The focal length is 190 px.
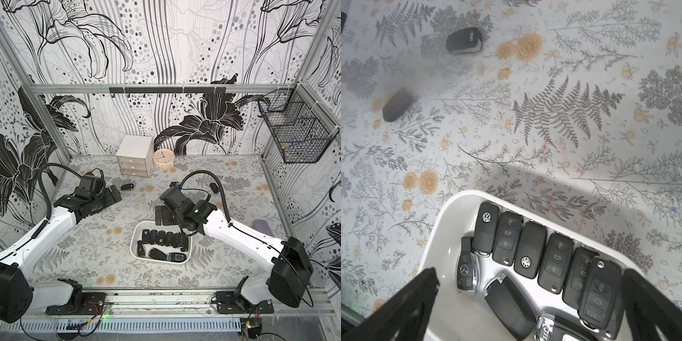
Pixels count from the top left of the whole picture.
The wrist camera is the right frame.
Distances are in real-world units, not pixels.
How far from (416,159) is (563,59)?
29.3 cm

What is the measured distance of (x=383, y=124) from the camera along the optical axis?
0.399 m

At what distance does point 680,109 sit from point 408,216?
43.0 centimetres

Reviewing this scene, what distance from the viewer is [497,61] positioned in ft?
1.062

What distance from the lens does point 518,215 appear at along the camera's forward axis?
260 millimetres

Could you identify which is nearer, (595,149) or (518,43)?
(595,149)

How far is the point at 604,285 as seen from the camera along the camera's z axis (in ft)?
0.640

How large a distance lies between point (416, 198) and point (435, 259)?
126 millimetres

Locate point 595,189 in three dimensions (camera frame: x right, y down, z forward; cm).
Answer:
(11.1, 2.4, 24.1)

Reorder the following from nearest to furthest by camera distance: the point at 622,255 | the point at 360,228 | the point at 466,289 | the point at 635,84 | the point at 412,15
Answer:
the point at 622,255 < the point at 635,84 < the point at 466,289 < the point at 360,228 < the point at 412,15

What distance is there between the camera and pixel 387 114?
37.5 centimetres

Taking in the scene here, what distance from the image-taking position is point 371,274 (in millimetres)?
357

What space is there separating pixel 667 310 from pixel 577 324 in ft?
0.689

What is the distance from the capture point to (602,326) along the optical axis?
19.1 cm

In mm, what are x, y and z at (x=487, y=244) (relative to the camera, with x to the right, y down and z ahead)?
(-32, 95, 268)

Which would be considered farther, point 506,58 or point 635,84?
point 506,58

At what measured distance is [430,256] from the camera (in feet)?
0.818

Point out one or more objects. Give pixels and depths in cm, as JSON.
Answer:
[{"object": "car key", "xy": [600, 291], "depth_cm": 19.5}]
